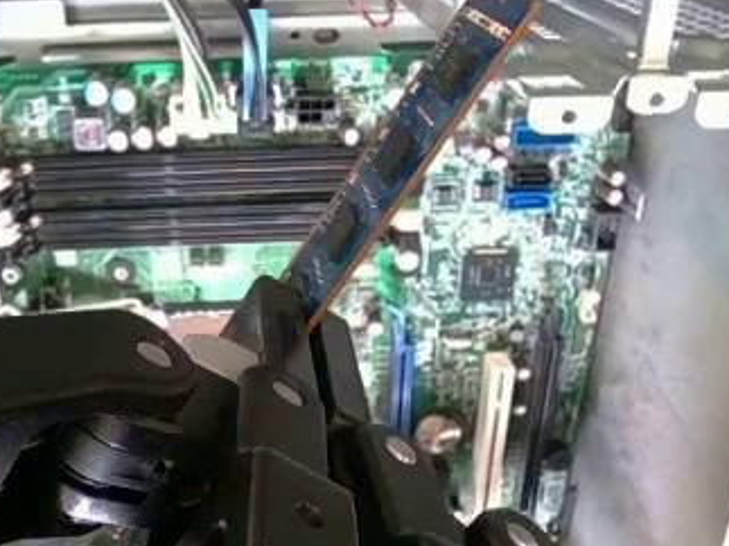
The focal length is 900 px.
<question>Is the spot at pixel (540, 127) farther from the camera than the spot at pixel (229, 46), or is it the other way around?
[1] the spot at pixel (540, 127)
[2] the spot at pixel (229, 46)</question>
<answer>[2]</answer>
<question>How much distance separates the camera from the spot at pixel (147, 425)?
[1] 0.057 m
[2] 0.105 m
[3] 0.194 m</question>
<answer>[2]</answer>
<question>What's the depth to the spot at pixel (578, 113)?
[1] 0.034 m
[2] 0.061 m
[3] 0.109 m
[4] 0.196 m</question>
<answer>[4]</answer>
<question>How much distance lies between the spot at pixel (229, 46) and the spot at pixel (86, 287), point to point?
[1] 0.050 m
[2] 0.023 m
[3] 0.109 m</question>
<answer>[3]</answer>
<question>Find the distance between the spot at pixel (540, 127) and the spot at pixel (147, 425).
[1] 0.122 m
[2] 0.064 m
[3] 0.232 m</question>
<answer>[1]</answer>
